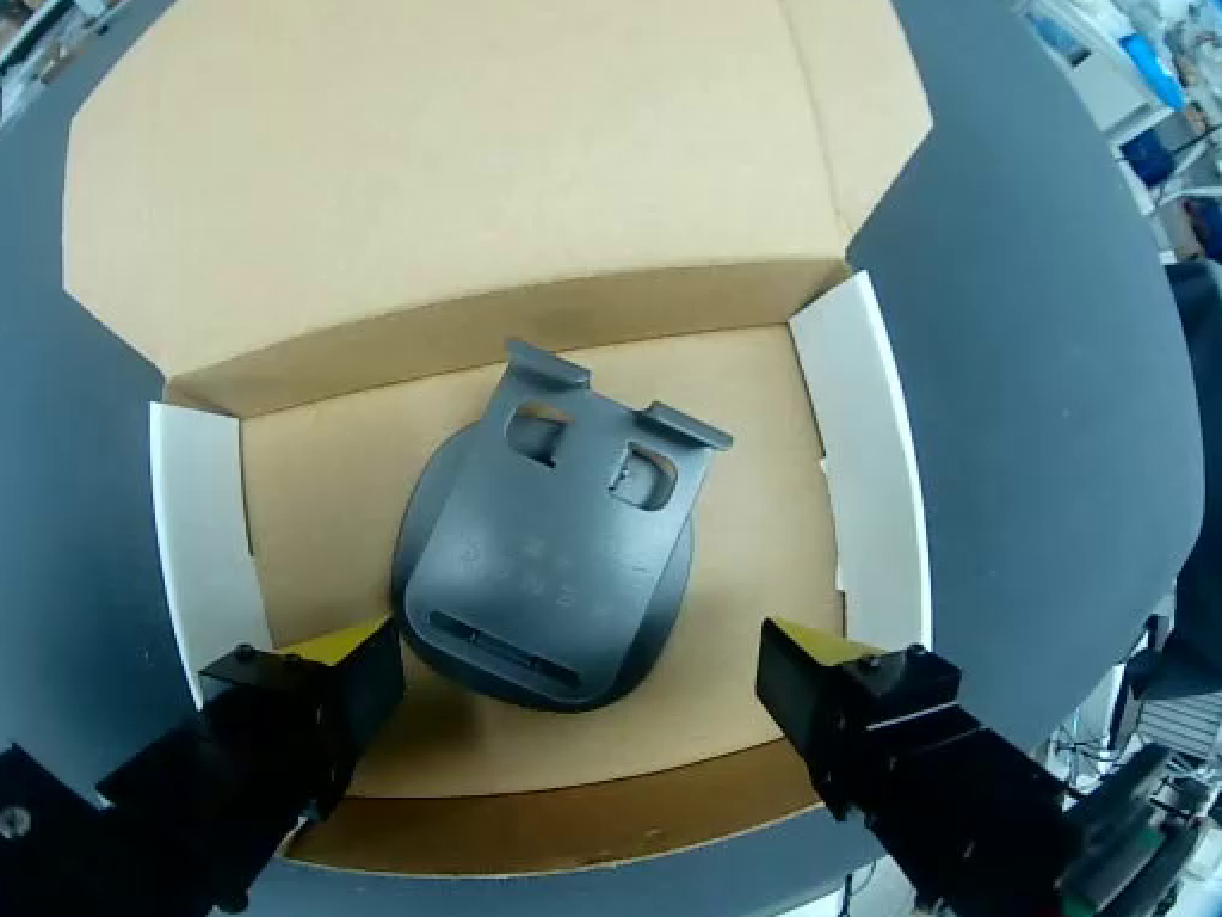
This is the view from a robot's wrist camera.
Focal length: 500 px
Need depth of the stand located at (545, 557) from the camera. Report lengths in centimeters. About 13.3 centimeters.
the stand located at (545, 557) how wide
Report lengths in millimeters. I'd say 86 millimeters.
